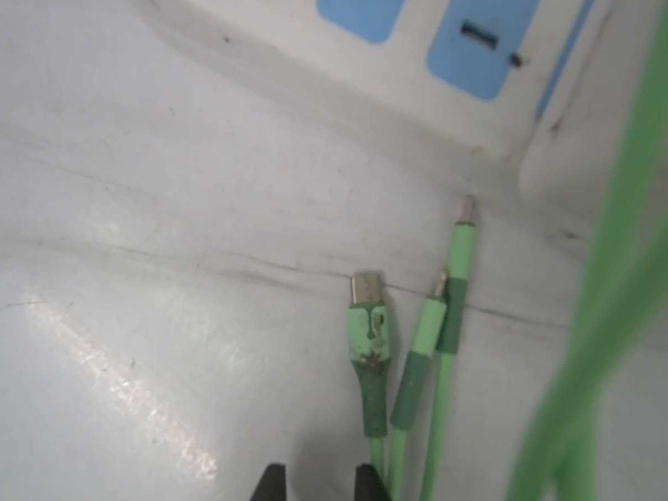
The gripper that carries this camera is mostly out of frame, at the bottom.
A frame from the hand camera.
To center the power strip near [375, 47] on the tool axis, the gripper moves 1.0 cm right and 9.3 cm up.
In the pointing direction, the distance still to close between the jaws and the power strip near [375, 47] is 2.1 cm.
